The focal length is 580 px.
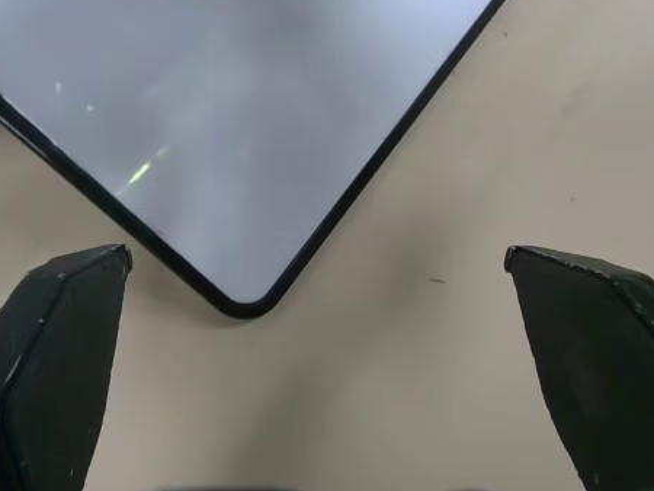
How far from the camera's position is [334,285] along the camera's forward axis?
0.161 metres

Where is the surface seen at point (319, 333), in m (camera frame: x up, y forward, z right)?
(-0.023, 0.156, -0.002)

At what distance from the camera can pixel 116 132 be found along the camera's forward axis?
0.445ft

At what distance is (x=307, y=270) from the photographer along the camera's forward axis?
0.163m

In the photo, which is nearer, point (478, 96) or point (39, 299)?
point (39, 299)

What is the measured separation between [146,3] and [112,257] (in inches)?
3.00

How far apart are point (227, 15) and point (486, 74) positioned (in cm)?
8.6

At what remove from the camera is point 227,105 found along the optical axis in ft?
0.483

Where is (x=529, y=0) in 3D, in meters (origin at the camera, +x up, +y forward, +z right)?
(0.082, 0.193, 0.068)

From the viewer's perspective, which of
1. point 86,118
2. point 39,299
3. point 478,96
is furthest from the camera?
point 478,96

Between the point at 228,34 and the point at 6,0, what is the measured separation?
5.3cm

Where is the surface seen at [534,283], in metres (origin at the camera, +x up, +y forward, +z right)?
(-0.006, 0.100, 0.035)

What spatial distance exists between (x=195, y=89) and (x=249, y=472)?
3.80 inches

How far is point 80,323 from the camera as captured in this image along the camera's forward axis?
7.6 cm

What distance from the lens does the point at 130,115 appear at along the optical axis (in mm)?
136

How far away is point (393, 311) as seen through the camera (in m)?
0.157

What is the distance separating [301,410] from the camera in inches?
5.77

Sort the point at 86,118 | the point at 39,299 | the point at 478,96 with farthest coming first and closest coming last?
the point at 478,96
the point at 86,118
the point at 39,299

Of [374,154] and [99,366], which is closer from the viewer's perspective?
[99,366]

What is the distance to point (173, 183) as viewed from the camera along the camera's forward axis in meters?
0.143

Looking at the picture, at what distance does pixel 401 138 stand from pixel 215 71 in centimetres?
6.0
